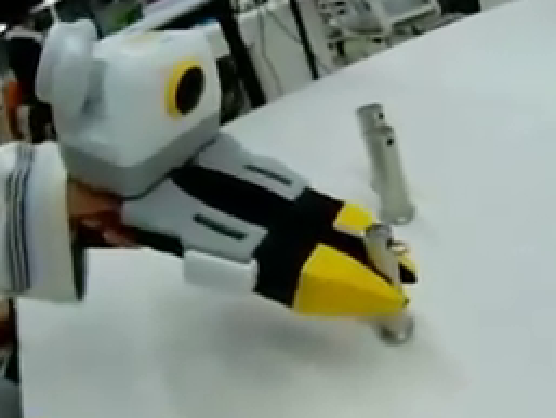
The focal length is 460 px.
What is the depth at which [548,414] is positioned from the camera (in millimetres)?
151

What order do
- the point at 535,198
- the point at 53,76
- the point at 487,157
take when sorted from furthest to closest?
the point at 487,157, the point at 535,198, the point at 53,76

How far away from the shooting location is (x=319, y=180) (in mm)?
391

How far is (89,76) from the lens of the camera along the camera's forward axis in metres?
0.179

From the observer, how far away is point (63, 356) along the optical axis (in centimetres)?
29.3

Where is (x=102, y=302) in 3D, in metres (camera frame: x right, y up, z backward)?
(-0.138, -0.072, -0.338)

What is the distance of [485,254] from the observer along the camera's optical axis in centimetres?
24.6

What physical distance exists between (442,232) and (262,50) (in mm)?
1932

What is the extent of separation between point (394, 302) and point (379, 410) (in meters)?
0.050

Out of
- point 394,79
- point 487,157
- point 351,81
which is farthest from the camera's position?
point 351,81

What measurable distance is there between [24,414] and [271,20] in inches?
79.58

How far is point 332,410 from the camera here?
7.65 inches

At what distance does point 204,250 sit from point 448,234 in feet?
0.525

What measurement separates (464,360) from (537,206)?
0.432 feet

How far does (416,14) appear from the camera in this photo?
225.6 cm

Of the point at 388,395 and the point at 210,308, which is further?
the point at 210,308

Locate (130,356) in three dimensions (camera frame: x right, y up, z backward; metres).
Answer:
(-0.095, -0.093, -0.273)

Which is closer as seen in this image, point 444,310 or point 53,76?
point 53,76

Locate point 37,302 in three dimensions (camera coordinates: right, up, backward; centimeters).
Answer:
(-22.0, -8.3, -37.4)

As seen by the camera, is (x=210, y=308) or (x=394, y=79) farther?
(x=394, y=79)

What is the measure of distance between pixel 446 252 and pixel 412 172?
0.354 ft

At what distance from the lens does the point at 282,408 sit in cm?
20.5

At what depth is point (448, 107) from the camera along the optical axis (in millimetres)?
441
